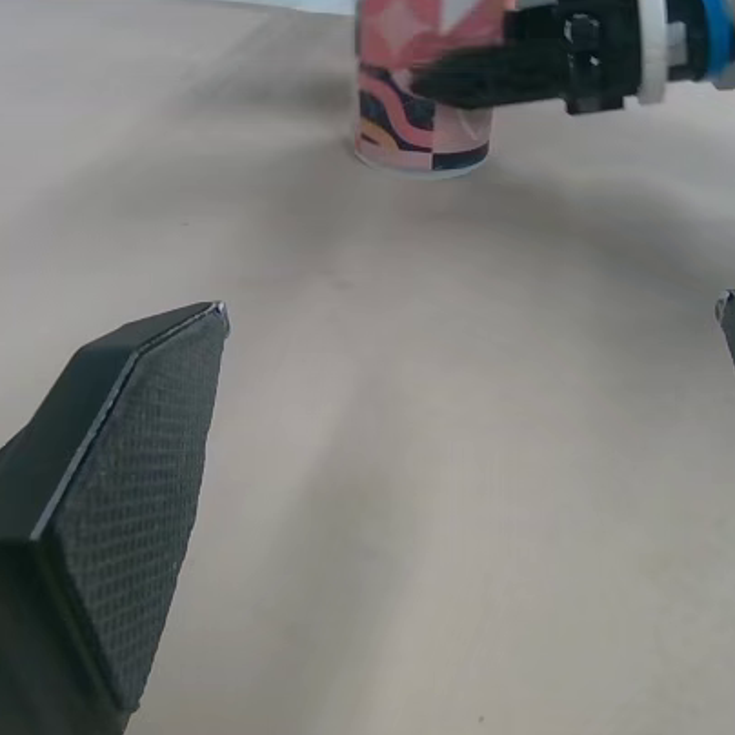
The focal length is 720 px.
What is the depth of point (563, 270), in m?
0.311
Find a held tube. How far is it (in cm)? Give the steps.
Position in the image: (437, 28)
Opposite edges: (357, 16), (504, 18)
Apparent span = √((504 − 357)² + (18 − 16)²) = 147 px
Actual span ≈ 6.7 cm
Distance from the camera = focal length × actual span / apparent span = 720 × 6.7 / 147 = 32.8 cm
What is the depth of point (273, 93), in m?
0.440
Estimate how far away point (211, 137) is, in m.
0.387
